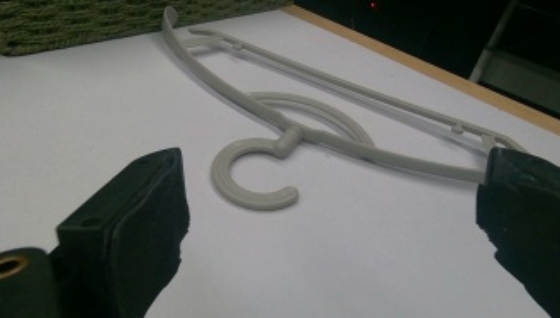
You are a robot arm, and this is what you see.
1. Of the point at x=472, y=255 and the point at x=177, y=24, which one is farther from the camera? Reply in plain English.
Measured from the camera, the farther of the point at x=177, y=24 and the point at x=472, y=255 is the point at x=177, y=24.
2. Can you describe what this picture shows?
A grey plastic clothes hanger lies on a white surface between two dark gripper jaws, with a green woven item in the background.
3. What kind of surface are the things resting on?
A flat white tabletop.
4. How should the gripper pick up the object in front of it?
Close the jaws gently around one of the hanger's slim plastic arms, so that it doesn't bend or snap.
